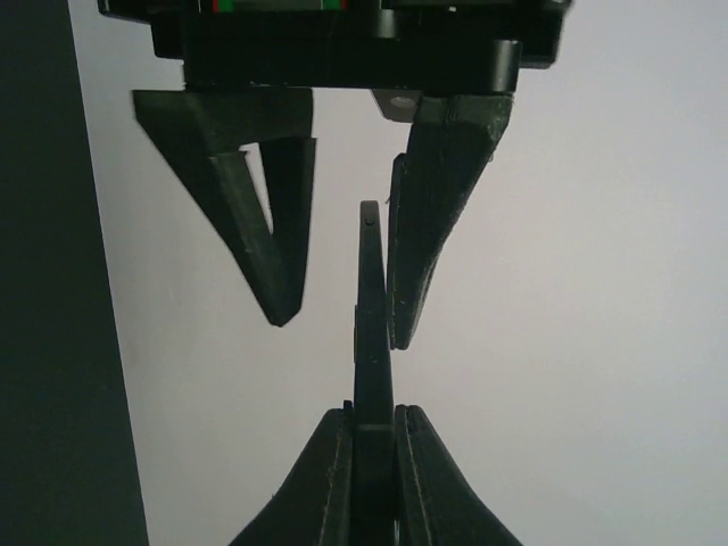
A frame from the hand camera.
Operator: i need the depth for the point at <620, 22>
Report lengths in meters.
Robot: 0.540 m.
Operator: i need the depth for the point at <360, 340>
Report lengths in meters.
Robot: 0.103 m.
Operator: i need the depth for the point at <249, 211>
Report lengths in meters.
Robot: 0.121 m.
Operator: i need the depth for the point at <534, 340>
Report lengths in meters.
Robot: 0.575 m.
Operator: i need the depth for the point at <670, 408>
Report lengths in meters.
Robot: 0.575 m.
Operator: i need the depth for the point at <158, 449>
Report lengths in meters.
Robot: 0.595 m.
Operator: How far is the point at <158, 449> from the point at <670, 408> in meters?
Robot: 0.680 m.
